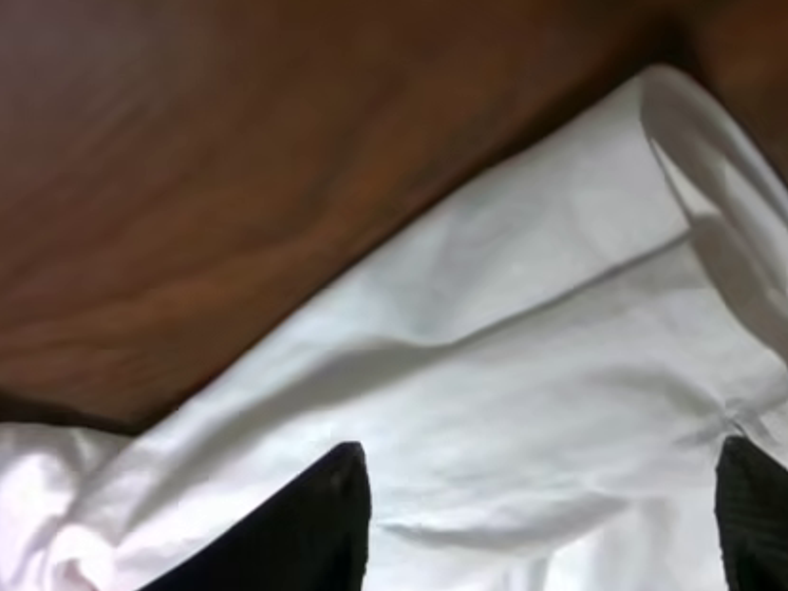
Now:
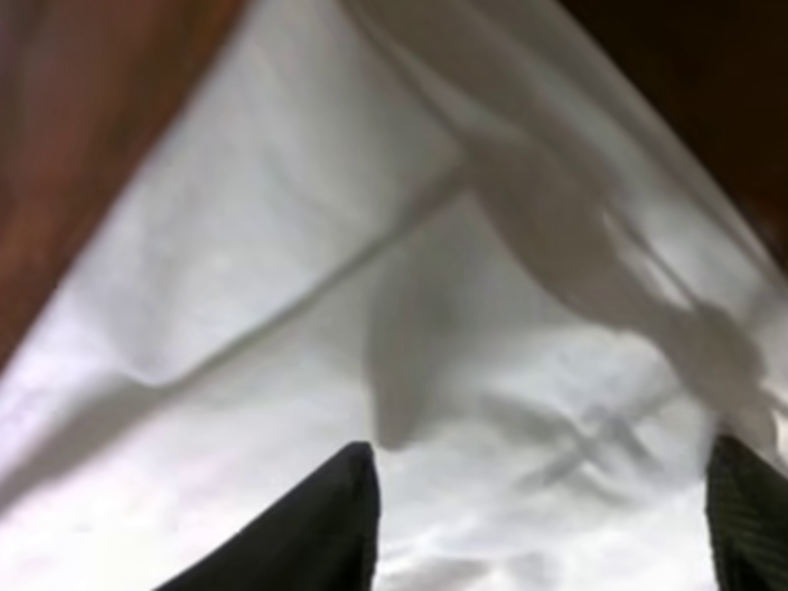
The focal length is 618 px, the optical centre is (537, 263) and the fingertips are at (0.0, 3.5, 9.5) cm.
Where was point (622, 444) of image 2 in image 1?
[752, 425]
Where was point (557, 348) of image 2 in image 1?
[721, 351]
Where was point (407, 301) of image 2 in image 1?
[632, 305]
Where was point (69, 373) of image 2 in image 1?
[337, 335]
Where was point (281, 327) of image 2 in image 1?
[543, 313]
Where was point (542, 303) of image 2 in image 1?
[719, 317]
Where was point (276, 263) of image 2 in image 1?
[549, 272]
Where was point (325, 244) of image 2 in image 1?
[584, 265]
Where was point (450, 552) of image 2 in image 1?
[606, 489]
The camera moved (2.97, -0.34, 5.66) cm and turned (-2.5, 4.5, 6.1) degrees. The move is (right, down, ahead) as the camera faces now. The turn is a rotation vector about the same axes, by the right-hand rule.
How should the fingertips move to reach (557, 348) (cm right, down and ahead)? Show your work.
Match in image 1: (721, 351)
Lens distortion: small
Corrected for the turn = (721, 351) rotated by (2.5, -4.5, -6.1) degrees = (675, 305)
Disparity in x = 675 - 557 = 118 px
Pixels from centre = 675 - 537 = 138 px
Depth = (focal length * move right - pixels from centre * move ahead) / disparity = (618 * 2.97 - 138 * 5.66) / 118 = (1835.46 - 781.08) / 118 = 1054.38 / 118 = 8.9 cm
Right of the camera = (x - centre x) * depth / focal length = (557 - 537) * 8.9 / 618 = 0.3 cm
Down from the camera = (y - centre y) * depth / focal length = (348 - 263) * 8.9 / 618 = 1.2 cm
From the fingertips = (right, down, depth) - fingertips = (0.3, 1.2, 8.9) - (0.0, 3.5, 9.5) = (0.3, -2.3, -0.6) cm
Between the fingers? no
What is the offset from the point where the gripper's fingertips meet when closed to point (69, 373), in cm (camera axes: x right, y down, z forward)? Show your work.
Match in image 1: (337, 335)
Lens distortion: small
Corrected for the turn = (337, 335) rotated by (2.5, -4.5, -6.1) degrees = (291, 333)
Disparity in x = 291 - 69 = 222 px
Pixels from centre = 291 - 537 = -246 px
Depth = (focal length * move right - pixels from centre * move ahead) / disparity = (618 * 2.97 - (-246) * 5.66) / 222 = (1835.46 - (-1392.36)) / 222 = 3227.82 / 222 = 14.5 cm
Right of the camera = (x - centre x) * depth / focal length = (69 - 537) * 14.5 / 618 = -11.0 cm
Down from the camera = (y - centre y) * depth / focal length = (373 - 263) * 14.5 / 618 = 2.6 cm
From the fingertips = (right, down, depth) - fingertips = (-11.0, 2.6, 14.5) - (0.0, 3.5, 9.5) = (-11.0, -0.9, 5.0) cm
Between the fingers? no
